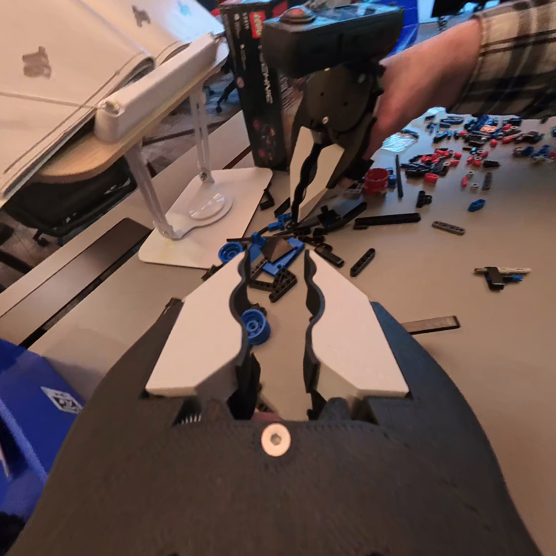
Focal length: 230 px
Of the two, pixel column 66, row 237 and pixel column 245, row 306, which is closest to the camera? Tell me briefly.
Pixel column 245, row 306, it seems.
What depth would a depth sensor at the camera report for pixel column 268, row 196? Answer in a sentence.
That's 14.0 inches.
I need to know if pixel column 235, row 235 is closer than 32 inches to the camera. Write 1 for yes and 0 for no.
1
For this image, determine the depth of pixel column 99, row 91. Answer in a sentence.
The camera is 7.1 inches from pixel column 99, row 91.
Pixel column 93, row 51 closer than 6 inches to the lens? Write 1 for yes and 0 for no.
0
Is pixel column 491, row 375 nearer than 13 inches to the camera or not? Write 1 for yes and 0 for no.
1
